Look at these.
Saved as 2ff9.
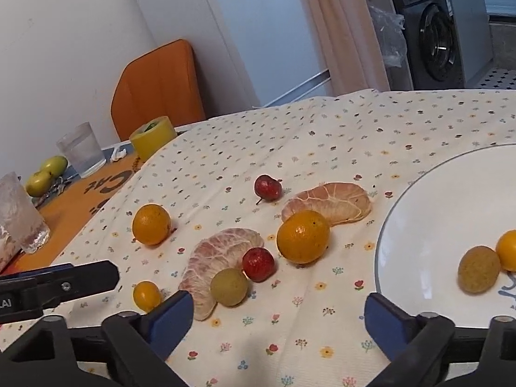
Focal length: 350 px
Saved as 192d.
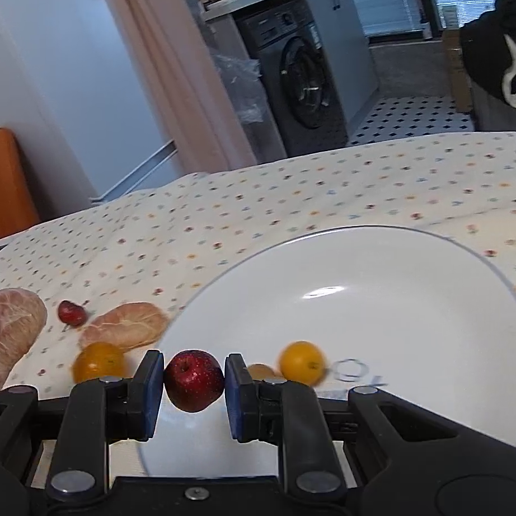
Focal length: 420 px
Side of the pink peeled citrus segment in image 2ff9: right.
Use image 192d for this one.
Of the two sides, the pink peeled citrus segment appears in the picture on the left.
